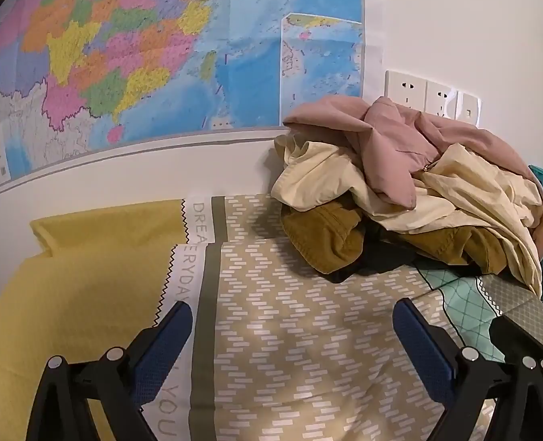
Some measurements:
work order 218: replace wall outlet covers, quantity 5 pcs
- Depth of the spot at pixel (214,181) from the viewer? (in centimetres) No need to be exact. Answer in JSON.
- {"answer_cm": 42}
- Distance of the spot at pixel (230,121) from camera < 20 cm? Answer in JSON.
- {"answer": false}
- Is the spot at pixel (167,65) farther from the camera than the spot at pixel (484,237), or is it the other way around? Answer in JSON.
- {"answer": "spot at pixel (167,65)"}
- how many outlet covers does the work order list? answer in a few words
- 5 pcs
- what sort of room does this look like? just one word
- bedroom
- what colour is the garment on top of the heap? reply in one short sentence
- it's a dusty pink colour.
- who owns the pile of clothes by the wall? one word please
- unknown
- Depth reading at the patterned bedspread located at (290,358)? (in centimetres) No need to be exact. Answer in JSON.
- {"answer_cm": 21}
